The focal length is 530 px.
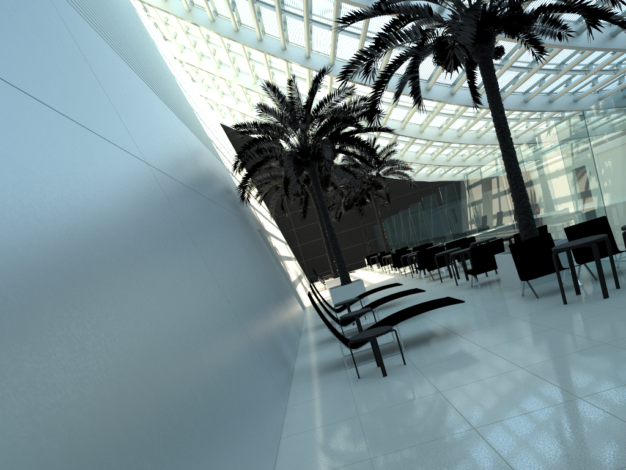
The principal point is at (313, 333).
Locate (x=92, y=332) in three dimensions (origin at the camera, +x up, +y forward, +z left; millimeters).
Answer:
(8, 2684, 1110)

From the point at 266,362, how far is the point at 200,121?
15.2m

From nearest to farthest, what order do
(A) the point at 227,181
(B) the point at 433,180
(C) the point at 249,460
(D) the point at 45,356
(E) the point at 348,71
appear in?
(D) the point at 45,356 < (C) the point at 249,460 < (E) the point at 348,71 < (A) the point at 227,181 < (B) the point at 433,180

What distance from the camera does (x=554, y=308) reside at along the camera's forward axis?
7254 millimetres

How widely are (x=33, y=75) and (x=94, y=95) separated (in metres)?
1.62

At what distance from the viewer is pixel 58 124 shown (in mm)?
3907

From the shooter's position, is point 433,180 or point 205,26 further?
point 433,180

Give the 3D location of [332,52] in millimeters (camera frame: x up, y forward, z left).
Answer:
(10118, 19188, -693)

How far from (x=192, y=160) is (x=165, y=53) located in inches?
519

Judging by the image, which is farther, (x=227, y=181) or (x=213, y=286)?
(x=227, y=181)

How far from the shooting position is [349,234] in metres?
39.8

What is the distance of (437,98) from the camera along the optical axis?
2061 cm

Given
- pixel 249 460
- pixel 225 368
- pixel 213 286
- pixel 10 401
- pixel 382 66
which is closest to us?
pixel 10 401

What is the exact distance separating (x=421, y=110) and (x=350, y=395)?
21.1m

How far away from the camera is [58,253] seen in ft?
9.15

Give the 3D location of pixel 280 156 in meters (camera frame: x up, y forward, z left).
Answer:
(6.87, 20.61, 1.24)

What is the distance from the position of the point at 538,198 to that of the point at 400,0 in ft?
16.3

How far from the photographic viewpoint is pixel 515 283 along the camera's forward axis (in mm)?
9710

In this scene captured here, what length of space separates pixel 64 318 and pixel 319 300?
311 inches

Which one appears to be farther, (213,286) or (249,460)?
(213,286)

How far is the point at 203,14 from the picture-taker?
2023cm

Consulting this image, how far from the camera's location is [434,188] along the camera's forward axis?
1548 inches

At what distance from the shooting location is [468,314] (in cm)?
867
